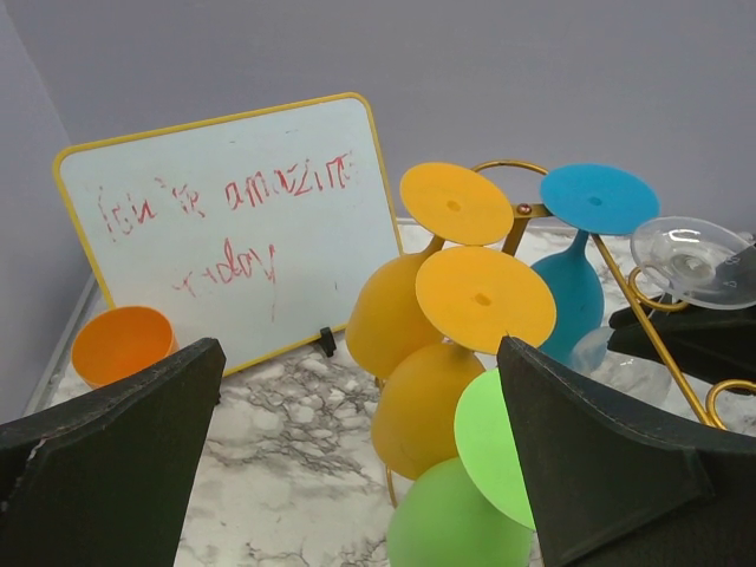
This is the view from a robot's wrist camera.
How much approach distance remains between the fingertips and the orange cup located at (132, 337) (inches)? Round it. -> 7in forward.
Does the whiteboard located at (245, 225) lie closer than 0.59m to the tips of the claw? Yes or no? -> Yes.
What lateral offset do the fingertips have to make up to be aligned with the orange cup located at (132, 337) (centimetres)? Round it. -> Approximately 23cm left.
